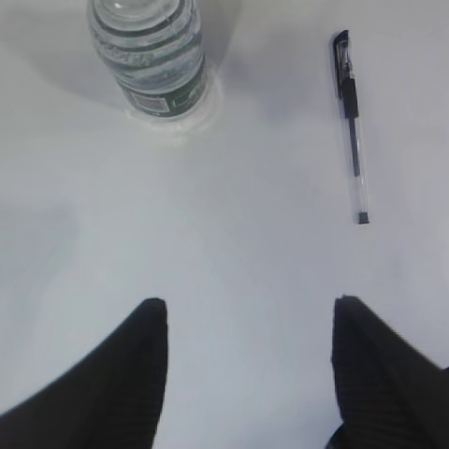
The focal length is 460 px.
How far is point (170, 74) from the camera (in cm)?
24.7
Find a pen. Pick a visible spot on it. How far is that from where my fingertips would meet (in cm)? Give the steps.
Where the fingertips would meet: at (251, 330), depth ≈ 12.0 cm
Pen: at (344, 70), depth ≈ 35.3 cm
Ahead = object depth - fingertip depth = 35.3 - 12.0 = 23.3 cm
Right of the fingertips ≈ 7.6 cm
Down from the fingertips ≈ -13.8 cm
Straight-line distance = sqrt(ahead^2 + right^2 + down^2) = sqrt(23.3^2 + 7.6^2 + (-13.8)^2) = 28.1 cm
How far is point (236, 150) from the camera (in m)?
0.348
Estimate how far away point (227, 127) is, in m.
0.349
